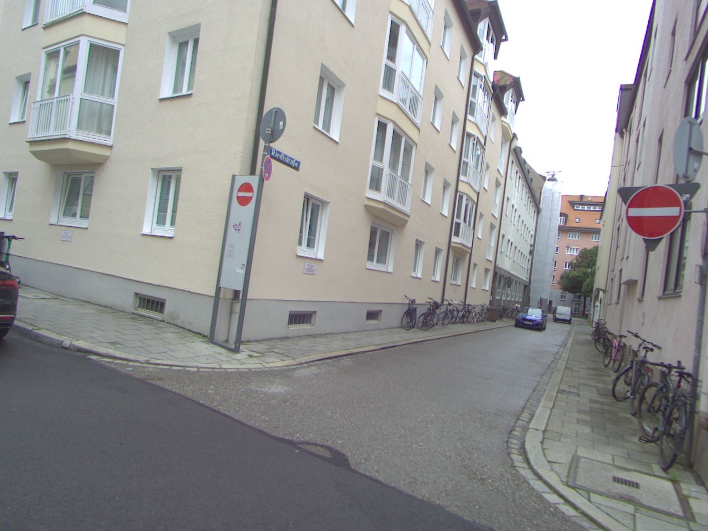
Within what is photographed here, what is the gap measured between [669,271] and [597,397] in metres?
2.62

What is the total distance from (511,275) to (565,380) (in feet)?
83.4

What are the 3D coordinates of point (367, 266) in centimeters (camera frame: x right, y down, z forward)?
(42, 3, 1294)

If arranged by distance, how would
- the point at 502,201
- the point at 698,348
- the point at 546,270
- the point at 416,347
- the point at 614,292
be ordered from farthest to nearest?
the point at 546,270
the point at 502,201
the point at 614,292
the point at 416,347
the point at 698,348

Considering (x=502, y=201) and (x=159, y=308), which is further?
(x=502, y=201)

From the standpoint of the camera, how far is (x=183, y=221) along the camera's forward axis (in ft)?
28.5

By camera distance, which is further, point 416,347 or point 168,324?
point 416,347

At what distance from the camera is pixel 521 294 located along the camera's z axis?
151 feet

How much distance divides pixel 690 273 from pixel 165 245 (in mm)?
9009

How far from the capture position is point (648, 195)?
4.96 m

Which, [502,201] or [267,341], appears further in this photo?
[502,201]

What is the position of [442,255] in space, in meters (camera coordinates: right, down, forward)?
(3.89, -0.43, 19.06)

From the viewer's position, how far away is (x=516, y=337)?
64.2 feet

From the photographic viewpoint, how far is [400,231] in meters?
14.5

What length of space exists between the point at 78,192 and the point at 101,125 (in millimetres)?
2234

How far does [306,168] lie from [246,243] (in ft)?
9.43

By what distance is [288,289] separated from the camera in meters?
9.48

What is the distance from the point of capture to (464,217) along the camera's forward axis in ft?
67.2

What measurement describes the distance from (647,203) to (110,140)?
10740 mm

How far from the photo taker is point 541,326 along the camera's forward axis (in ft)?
91.1

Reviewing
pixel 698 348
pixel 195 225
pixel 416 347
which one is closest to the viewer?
pixel 698 348

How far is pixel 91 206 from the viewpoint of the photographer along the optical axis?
10.6 m

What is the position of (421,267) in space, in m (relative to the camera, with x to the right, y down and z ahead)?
(2.62, 0.07, 16.99)
